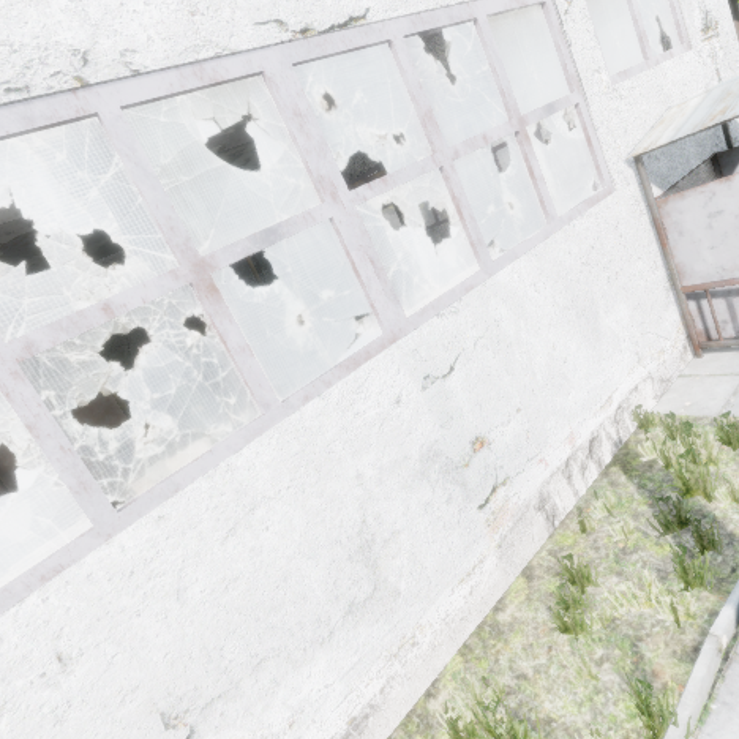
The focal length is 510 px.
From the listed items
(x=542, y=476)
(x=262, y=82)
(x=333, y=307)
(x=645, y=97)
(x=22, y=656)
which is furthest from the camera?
(x=333, y=307)

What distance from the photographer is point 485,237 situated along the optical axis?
14503mm

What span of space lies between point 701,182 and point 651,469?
24.4 ft

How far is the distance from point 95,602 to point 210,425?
7.17m

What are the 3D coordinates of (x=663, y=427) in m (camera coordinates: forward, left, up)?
(5.91, -3.33, -0.66)

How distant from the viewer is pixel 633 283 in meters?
6.64

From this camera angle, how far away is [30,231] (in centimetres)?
1162

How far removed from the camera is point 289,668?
366 cm

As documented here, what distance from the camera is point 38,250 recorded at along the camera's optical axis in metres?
13.6

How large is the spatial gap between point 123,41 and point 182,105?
6576mm

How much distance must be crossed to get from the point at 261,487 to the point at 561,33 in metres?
6.17

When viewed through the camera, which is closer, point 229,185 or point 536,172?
point 536,172

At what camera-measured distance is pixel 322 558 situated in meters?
3.85

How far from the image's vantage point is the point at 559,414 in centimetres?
563

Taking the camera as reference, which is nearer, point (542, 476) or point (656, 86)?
point (542, 476)

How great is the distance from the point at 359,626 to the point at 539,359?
320 centimetres

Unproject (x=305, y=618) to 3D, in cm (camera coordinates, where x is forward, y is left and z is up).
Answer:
(375, 48, -185)

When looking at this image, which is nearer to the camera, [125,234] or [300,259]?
[125,234]

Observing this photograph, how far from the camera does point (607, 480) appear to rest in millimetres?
5843

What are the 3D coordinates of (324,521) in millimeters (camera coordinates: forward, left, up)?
(3874, 354, -1171)

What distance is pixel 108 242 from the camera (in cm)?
1698

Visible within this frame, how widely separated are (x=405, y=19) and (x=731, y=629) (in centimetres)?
561

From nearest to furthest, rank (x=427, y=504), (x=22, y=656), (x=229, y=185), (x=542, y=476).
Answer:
(x=22, y=656)
(x=427, y=504)
(x=542, y=476)
(x=229, y=185)
